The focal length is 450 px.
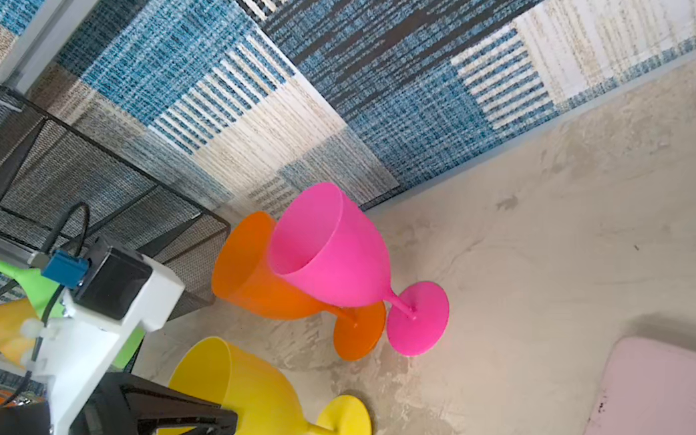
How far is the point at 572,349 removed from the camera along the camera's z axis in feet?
1.126

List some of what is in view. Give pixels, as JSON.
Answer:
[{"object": "pink glass", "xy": [333, 257]}, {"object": "yellow wine glass", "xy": [246, 407]}, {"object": "orange glass", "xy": [253, 279]}]

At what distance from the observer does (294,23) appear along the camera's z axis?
0.466m

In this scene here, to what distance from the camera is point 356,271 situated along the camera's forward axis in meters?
0.358

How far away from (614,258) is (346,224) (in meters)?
0.221

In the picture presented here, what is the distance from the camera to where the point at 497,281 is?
42.1cm

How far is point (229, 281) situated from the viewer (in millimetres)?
439

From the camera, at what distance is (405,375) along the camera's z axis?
0.436 metres

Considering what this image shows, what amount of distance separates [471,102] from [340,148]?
0.172 meters

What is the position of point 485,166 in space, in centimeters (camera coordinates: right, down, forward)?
(15.9, -5.5, 50.9)

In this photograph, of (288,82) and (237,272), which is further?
(288,82)

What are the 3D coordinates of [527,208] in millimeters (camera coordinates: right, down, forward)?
(180, -8, 441)

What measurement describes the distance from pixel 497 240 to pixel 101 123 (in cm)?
50.3

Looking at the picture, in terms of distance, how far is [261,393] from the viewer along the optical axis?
13.57 inches

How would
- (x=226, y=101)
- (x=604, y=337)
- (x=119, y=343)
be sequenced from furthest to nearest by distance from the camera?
(x=226, y=101) > (x=604, y=337) > (x=119, y=343)

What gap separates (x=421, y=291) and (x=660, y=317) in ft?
0.719

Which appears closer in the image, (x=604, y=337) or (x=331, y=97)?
(x=604, y=337)

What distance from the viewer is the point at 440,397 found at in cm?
40.0
